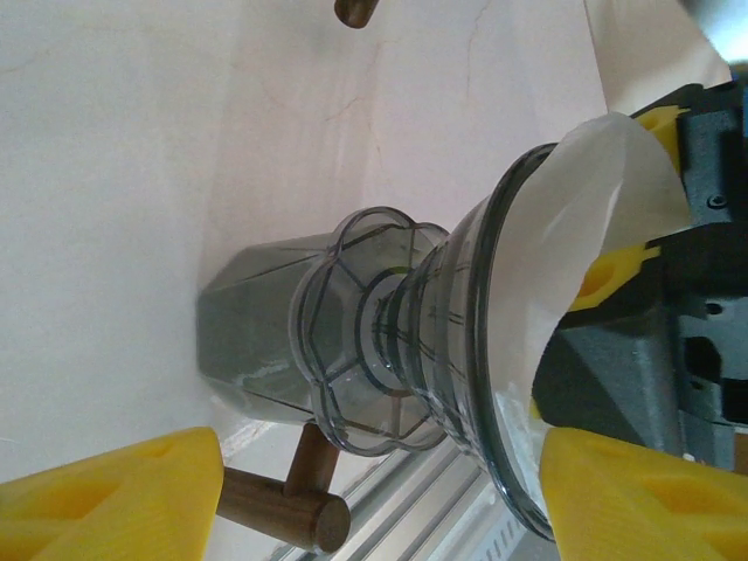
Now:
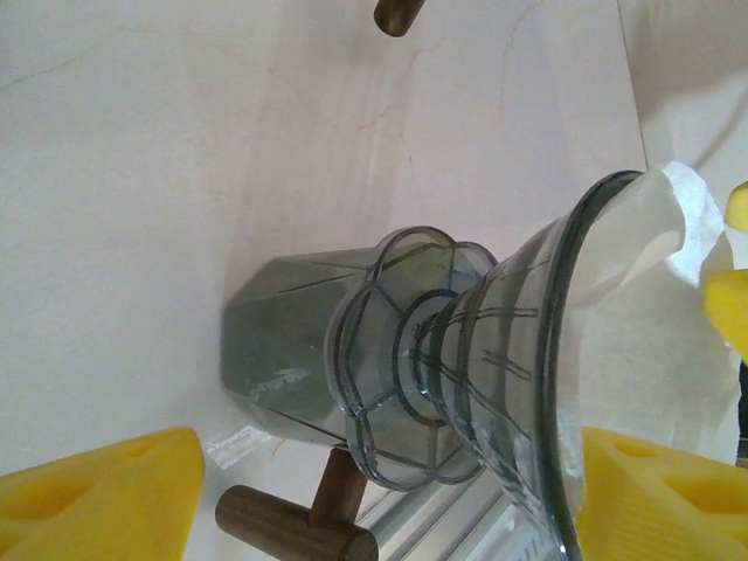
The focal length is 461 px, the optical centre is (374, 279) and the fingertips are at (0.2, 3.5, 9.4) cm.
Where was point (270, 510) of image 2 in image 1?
[249, 486]
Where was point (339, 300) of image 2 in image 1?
[300, 278]
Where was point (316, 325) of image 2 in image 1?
[282, 304]
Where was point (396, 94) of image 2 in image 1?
[362, 85]
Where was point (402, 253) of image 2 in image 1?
[363, 233]
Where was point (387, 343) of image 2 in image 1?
[350, 317]
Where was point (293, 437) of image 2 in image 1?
[272, 419]
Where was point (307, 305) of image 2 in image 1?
[276, 288]
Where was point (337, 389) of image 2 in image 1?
[302, 363]
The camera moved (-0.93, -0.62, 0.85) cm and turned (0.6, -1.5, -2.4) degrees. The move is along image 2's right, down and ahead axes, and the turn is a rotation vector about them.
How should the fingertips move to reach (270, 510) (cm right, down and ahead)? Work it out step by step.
Same point in image 1: (249, 486)
Lens distortion: small
With the camera's turn undone = (249, 486) rotated by (-0.6, 1.5, 2.4) degrees = (253, 485)
Parallax in y = 485 - 510 = -25 px
Pixels from centre = 485 - 279 = 206 px
Depth = (focal length * move down - pixels from centre * move ahead) / parallax = (461 * (-0.62) - 206 * 0.85) / (-25) = (-285.82 - 175.1) / (-25) = -460.92 / (-25) = 18.4 cm
Right of the camera = (x - centre x) * depth / focal length = (270 - 374) * 18.4 / 461 = -4.2 cm
Down from the camera = (y - centre y) * depth / focal length = (510 - 279) * 18.4 / 461 = 9.2 cm
From the fingertips = (right, down, depth) - fingertips = (-4.2, 9.2, 18.4) - (0.2, 3.5, 9.4) = (-4.4, 5.7, 9.0) cm
Between the fingers? no
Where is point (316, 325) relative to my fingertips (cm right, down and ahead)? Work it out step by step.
Same point in image 1: (282, 304)
Lens distortion: small
With the camera's turn undone = (282, 304) rotated by (-0.6, 1.5, 2.4) degrees = (293, 305)
Parallax in x = 293 - 316 = -23 px
Pixels from centre = 293 - 374 = -81 px
Depth = (focal length * move right - pixels from centre * move ahead) / parallax = (461 * (-0.93) - (-81) * 0.85) / (-23) = (-428.73 - (-68.85)) / (-23) = -359.88 / (-23) = 15.6 cm
Right of the camera = (x - centre x) * depth / focal length = (316 - 374) * 15.6 / 461 = -2.0 cm
Down from the camera = (y - centre y) * depth / focal length = (325 - 279) * 15.6 / 461 = 1.6 cm
From the fingertips = (right, down, depth) - fingertips = (-2.0, 1.6, 15.6) - (0.2, 3.5, 9.4) = (-2.2, -1.9, 6.2) cm
Between the fingers? no
